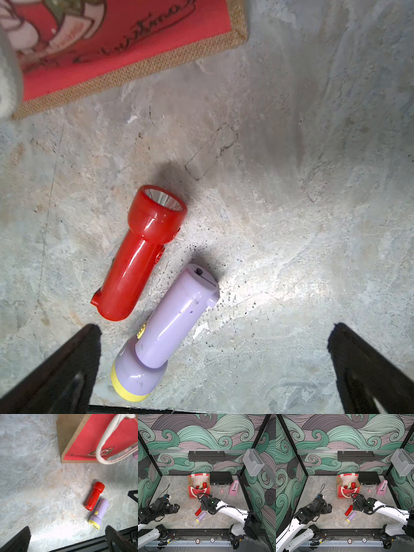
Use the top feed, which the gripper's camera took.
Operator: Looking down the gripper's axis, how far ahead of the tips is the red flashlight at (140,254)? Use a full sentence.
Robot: Along the tool axis, the red flashlight at (140,254) sits beyond the tool tip by 3.7 inches.
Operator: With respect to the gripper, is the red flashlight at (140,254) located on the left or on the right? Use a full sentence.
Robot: To grasp the red flashlight at (140,254), the jaws have to slide left.
